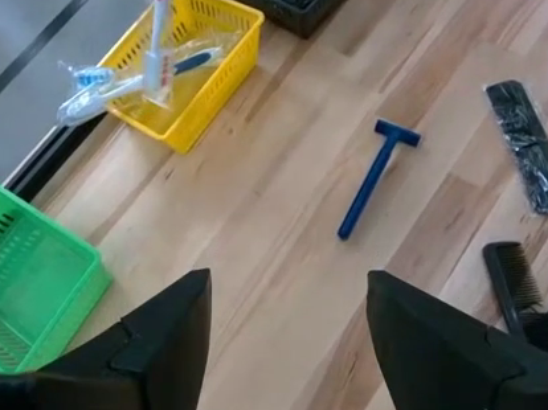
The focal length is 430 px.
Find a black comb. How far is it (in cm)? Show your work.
Pixel: (507, 265)
Opposite edges: (498, 242), (528, 323)
Size in pixels = √((528 − 498)² + (323 − 242)²) = 86 px
True size ≈ 6.3 cm
Depth = focal length × true size ÷ size in pixels = 430 × 6.3 ÷ 86 = 31.5 cm
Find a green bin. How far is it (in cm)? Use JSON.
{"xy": [4, 277], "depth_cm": 40.1}
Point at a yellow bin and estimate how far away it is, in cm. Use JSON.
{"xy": [208, 12], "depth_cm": 42.7}
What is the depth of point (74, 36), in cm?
172.0
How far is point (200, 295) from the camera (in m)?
0.090
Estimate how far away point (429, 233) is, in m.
0.346
